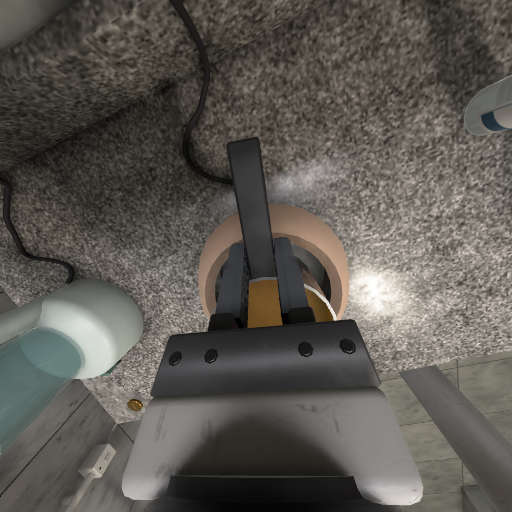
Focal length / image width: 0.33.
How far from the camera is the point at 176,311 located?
30.0 centimetres

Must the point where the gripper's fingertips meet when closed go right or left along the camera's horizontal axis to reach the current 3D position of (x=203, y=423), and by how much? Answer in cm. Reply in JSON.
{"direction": "left", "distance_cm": 1.7}

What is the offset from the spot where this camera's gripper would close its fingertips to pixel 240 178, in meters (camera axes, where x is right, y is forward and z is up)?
(-0.012, -0.026, 0.038)

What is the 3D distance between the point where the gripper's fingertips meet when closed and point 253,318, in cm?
6.2

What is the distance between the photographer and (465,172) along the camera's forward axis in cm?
21.3

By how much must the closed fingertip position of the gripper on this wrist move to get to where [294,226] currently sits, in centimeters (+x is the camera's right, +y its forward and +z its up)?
(2.9, 2.9, 2.0)

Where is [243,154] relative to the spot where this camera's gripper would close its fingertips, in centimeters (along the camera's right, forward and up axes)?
(-1.0, -3.0, 4.9)

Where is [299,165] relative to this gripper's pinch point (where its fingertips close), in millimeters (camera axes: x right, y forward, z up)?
(47, 91, 101)

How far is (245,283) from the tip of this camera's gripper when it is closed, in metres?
0.033

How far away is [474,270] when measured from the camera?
0.813 feet

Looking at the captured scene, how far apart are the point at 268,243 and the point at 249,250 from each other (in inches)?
0.49

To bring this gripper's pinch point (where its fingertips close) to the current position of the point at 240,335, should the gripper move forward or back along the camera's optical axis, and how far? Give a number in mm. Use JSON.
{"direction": "back", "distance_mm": 62}

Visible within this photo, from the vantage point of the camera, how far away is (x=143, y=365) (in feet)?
1.128

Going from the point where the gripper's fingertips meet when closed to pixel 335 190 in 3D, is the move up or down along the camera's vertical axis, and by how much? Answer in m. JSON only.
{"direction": "up", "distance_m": 0.074}

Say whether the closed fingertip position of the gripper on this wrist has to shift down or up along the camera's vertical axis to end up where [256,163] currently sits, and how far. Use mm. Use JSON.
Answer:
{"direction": "up", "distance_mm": 45}

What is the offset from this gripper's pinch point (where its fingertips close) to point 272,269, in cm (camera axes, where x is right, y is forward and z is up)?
(0.7, -1.0, -1.3)

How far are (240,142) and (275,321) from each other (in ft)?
0.423

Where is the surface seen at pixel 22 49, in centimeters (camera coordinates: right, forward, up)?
(-16.8, 13.7, 14.9)

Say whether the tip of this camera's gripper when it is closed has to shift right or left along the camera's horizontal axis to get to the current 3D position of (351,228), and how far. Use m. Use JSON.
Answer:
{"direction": "right", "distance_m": 0.118}

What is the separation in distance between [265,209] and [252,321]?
0.095 m
